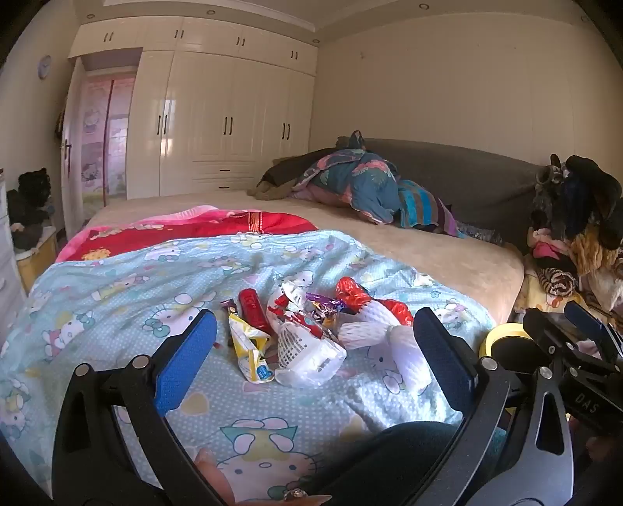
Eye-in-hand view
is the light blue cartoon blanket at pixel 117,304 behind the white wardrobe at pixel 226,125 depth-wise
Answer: no
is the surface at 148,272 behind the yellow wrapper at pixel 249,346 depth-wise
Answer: yes
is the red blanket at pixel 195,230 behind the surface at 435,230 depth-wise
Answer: no
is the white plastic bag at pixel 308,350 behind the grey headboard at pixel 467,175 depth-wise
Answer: no
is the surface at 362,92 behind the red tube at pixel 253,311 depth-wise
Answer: yes
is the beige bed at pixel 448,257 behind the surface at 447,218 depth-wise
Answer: no
